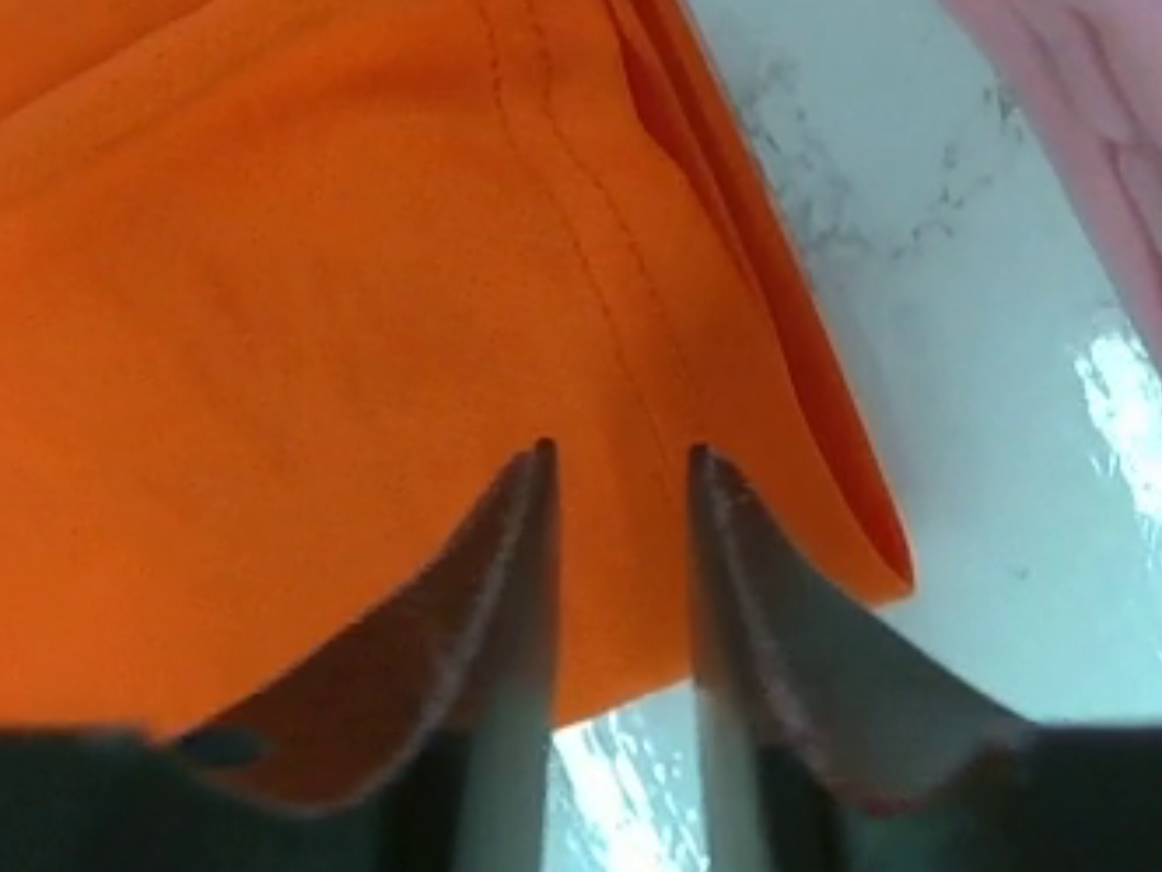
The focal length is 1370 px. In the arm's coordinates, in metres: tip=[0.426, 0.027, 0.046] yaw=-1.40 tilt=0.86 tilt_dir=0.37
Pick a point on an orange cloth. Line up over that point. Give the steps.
Orange cloth: at (127, 117)
Where the gripper would land: (666, 462)
Gap right in the image: about -0.071 m
Gap up in the image: about 0.045 m
Image right, in the arm's axes = (cos(yaw), sin(yaw)) = (cos(-1.40), sin(-1.40)) = (0.170, -0.985)
Image up, in the arm's axes = (-sin(yaw), cos(yaw)) = (0.985, 0.170)
Move = gap right * image right + gap up * image up = -0.071 * (0.170, -0.985) + 0.045 * (0.985, 0.170) = (0.032, 0.078) m
Goal = tip + move = (0.426, 0.027) + (0.032, 0.078) = (0.458, 0.105) m
Length of the move = sqrt(0.032^2 + 0.078^2) = 0.084 m
Lined up already (within 0.02 m)? 0.084 >= 0.02, so no
